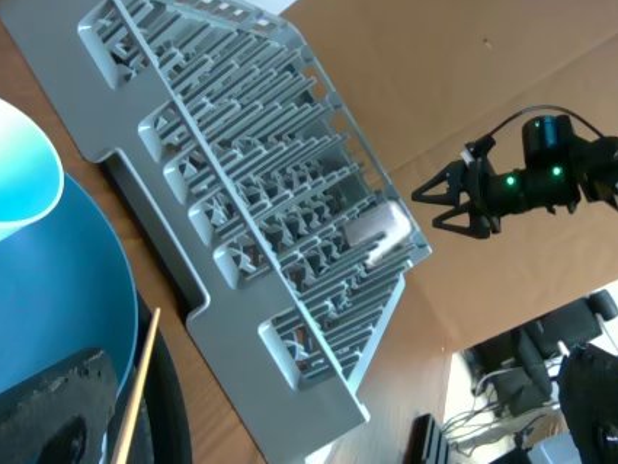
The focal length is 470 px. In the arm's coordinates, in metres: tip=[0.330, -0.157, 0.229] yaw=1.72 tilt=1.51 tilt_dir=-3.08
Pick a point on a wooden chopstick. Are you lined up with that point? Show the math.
Wooden chopstick: pixel (140, 381)
Going straight down, the gripper lands: below the image
Gap right in the image ≈ 0.072 m
Gap up in the image ≈ 0.135 m
Image right, in the arm's axes = (cos(yaw), sin(yaw)) = (cos(1.72), sin(1.72)) = (-0.149, 0.989)
Image up, in the arm's axes = (-sin(yaw), cos(yaw)) = (-0.989, -0.149)
Move = gap right * image right + gap up * image up = 0.072 * (-0.149, 0.989) + 0.135 * (-0.989, -0.149) = (-0.144, 0.051) m
New position = tip + move = (0.330, -0.157) + (-0.144, 0.051) = (0.186, -0.106) m
Length of the move = sqrt((-0.144)^2 + 0.051^2) = 0.153 m
Lined up (within 0.02 m)? 0.153 >= 0.02, so no
